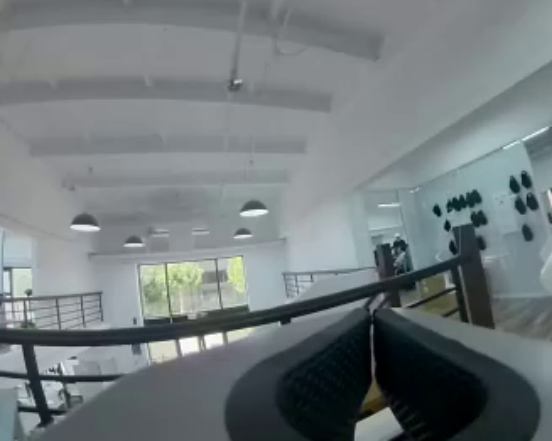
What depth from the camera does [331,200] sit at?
4517 millimetres

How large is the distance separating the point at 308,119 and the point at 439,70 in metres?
2.808

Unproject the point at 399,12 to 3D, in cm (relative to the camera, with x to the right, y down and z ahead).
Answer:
(114.4, -221.0, 193.4)

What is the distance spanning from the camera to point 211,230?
6821 millimetres

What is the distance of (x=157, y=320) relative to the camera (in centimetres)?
713.7

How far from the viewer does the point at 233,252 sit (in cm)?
691.4

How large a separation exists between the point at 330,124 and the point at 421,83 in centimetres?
210.6

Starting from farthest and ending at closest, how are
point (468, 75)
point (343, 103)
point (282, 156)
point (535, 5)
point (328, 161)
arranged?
1. point (282, 156)
2. point (328, 161)
3. point (343, 103)
4. point (468, 75)
5. point (535, 5)

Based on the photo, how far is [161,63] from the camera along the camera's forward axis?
2839 millimetres

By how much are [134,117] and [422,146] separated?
13.594 ft

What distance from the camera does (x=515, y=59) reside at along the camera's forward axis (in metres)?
0.972

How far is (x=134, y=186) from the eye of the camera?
557.1 cm

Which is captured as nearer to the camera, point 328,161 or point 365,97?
point 365,97

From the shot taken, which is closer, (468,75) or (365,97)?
(468,75)

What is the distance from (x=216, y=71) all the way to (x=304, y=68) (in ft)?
3.757

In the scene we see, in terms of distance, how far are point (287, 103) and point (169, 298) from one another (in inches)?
230.10

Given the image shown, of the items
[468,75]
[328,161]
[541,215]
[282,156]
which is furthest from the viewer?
[282,156]

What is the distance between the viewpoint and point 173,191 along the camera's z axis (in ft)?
21.109

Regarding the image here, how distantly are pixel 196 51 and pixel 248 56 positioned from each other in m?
0.617

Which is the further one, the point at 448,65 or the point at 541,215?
the point at 541,215

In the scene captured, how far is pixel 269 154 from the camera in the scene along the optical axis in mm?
5123

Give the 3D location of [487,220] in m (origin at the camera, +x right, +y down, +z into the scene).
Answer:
(3.058, 0.089, 2.908)

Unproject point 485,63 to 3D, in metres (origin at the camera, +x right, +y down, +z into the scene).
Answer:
(1.459, -1.163, 1.210)
